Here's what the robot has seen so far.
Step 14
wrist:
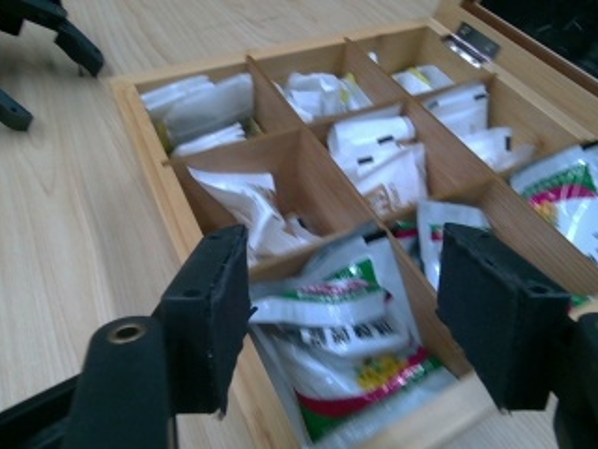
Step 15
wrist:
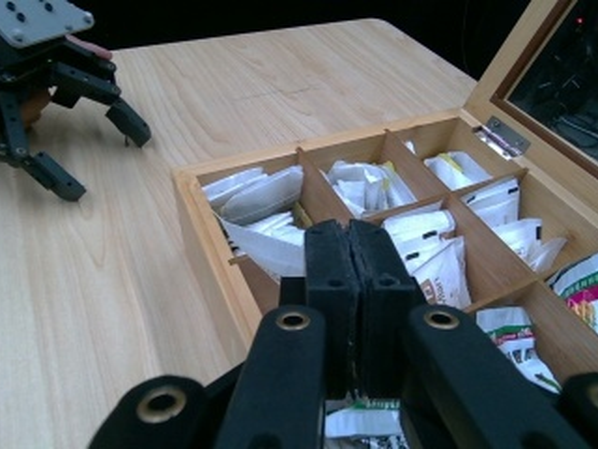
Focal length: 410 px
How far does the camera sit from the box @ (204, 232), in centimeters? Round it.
~21 cm

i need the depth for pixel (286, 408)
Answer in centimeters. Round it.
~5 cm

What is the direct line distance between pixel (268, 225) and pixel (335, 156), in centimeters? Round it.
~7 cm

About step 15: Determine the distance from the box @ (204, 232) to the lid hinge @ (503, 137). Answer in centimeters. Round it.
~23 cm

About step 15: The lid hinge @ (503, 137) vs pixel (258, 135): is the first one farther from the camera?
No

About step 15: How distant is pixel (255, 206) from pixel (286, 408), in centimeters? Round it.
~20 cm

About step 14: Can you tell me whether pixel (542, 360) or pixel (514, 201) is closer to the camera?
Pixel (542, 360)

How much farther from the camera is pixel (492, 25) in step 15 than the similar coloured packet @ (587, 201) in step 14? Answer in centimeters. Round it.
121 cm

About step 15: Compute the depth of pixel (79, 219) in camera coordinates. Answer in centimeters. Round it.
~31 cm

